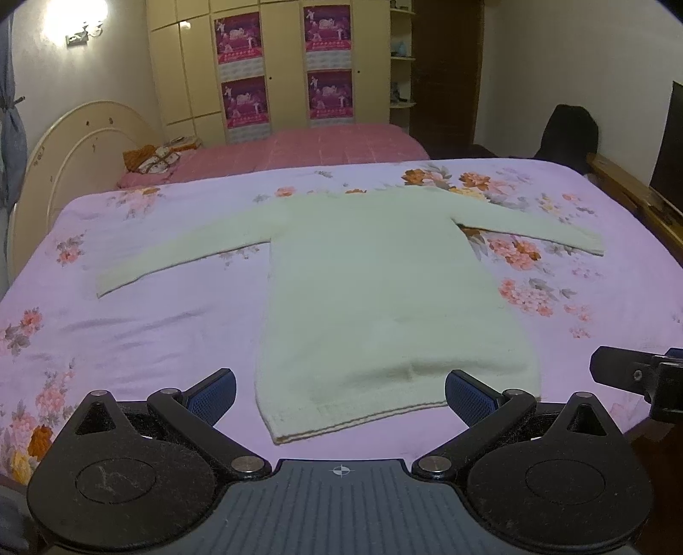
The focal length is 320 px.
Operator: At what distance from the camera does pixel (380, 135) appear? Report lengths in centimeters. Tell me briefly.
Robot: 195.3 cm, roughly.
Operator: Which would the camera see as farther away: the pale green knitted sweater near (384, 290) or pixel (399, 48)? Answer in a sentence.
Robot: Pixel (399, 48) lies farther out.
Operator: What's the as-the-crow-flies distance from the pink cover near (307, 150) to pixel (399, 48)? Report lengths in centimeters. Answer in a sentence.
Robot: The distance is about 189.2 cm.
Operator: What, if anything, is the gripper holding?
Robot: The gripper isn't holding anything.
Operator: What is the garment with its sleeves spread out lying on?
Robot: A bed with a floral cover
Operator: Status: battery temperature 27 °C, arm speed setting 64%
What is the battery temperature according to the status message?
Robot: 27 °C
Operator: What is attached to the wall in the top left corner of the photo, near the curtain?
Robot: A lit wall lamp
